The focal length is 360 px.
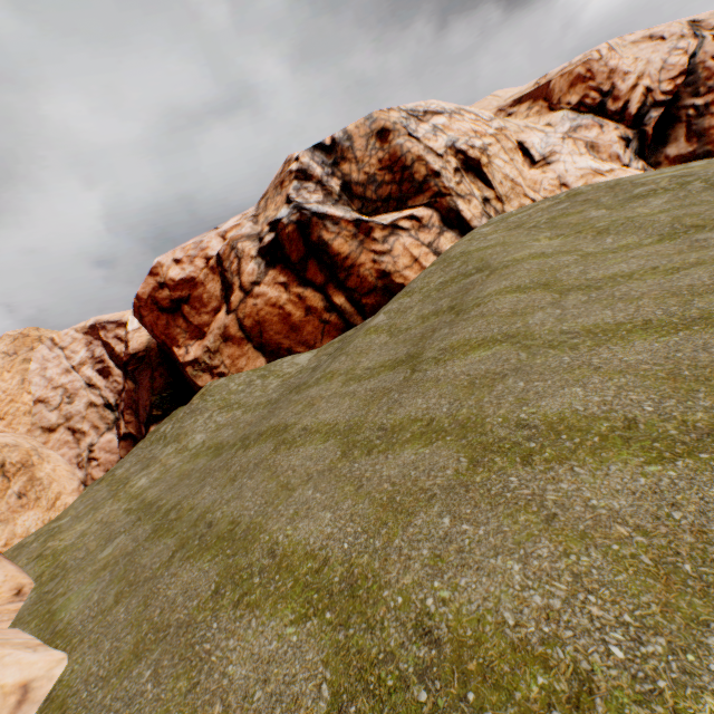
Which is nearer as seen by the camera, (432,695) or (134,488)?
(432,695)

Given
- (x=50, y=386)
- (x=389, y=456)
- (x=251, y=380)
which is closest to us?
(x=389, y=456)

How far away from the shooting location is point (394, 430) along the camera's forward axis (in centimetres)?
712

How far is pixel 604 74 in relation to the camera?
105 feet

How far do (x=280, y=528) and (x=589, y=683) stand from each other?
462 centimetres

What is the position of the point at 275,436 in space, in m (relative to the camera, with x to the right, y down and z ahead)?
(-2.40, 2.34, 10.46)

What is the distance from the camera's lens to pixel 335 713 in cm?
297

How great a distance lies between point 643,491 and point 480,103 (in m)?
53.0

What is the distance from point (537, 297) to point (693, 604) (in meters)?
8.11

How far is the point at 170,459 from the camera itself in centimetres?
1781

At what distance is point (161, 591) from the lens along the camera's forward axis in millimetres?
6340

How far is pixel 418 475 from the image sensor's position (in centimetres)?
535

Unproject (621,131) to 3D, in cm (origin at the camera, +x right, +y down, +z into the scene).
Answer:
(2365, -2016, 3186)

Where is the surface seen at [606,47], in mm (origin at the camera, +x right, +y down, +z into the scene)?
(22656, -28129, 32438)

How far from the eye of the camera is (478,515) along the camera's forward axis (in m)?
4.11

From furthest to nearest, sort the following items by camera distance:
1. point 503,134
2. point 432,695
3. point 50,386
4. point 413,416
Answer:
point 50,386
point 503,134
point 413,416
point 432,695

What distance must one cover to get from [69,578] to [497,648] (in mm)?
13286

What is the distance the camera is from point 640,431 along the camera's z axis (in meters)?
4.22

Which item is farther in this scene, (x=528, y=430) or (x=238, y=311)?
(x=238, y=311)

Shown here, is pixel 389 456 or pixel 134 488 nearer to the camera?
pixel 389 456

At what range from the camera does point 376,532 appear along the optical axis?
4.68 m

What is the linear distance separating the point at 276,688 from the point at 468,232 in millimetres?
23855

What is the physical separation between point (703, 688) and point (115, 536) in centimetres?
1485
